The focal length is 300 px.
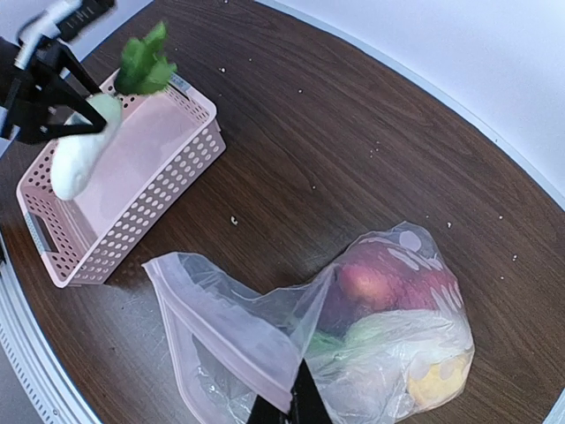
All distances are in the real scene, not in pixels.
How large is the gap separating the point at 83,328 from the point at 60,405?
0.155 m

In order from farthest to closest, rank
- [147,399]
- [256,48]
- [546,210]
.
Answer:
[256,48]
[546,210]
[147,399]

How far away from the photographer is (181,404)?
12.08 inches

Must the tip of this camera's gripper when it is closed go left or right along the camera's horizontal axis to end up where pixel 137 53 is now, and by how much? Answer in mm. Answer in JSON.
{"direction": "left", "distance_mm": 152}

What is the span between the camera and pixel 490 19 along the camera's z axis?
0.256 meters

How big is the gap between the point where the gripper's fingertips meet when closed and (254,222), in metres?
0.281

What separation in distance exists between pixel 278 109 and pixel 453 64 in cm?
27.1

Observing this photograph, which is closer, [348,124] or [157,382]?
[157,382]

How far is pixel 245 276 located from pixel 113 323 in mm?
204

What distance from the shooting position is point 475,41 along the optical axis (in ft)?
0.979

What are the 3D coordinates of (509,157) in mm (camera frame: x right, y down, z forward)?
(337, -79, 362)

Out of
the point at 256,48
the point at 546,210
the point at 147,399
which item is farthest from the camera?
the point at 256,48

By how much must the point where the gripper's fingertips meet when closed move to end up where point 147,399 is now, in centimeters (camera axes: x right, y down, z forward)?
(-18.4, 19.4, 21.8)

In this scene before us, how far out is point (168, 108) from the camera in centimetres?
43.2

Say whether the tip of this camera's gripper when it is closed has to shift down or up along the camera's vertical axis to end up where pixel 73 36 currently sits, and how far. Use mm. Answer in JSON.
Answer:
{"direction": "up", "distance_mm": 196}

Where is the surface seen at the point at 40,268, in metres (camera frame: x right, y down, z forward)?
(-0.414, 0.099, 0.377)

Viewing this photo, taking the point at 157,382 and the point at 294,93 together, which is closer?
the point at 157,382

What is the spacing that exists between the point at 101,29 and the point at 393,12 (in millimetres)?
626

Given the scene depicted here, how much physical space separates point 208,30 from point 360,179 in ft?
1.323

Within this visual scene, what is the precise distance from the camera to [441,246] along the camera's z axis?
0.337 meters

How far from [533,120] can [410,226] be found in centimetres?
24.8

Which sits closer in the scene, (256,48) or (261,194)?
(261,194)

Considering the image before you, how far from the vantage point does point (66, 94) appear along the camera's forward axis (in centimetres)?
18.7

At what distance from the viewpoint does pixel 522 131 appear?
1.112 ft

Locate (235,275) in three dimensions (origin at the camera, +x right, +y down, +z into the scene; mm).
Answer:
(-62, 78, 350)

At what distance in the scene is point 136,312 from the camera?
0.346m

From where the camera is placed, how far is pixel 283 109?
412mm
